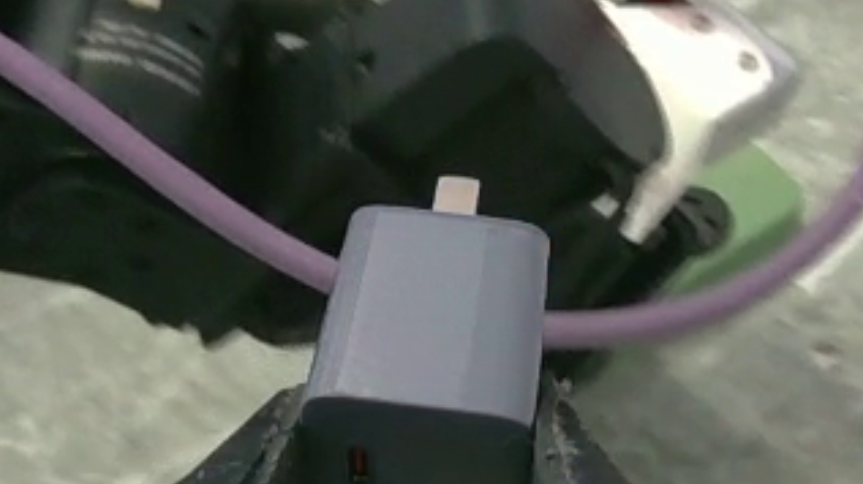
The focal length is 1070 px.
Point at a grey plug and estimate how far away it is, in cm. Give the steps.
Pixel: (431, 349)
Edge pixels: (313, 356), (537, 384)
Size in pixels = sqrt((537 - 313)^2 + (384 - 356)^2) = 226 px
True size ≈ 2.7 cm
Depth = focal length * true size / size in pixels = 1070 * 2.7 / 226 = 12.8 cm
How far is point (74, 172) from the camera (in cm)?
22.7
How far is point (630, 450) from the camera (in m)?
0.442
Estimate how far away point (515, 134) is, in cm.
24.5
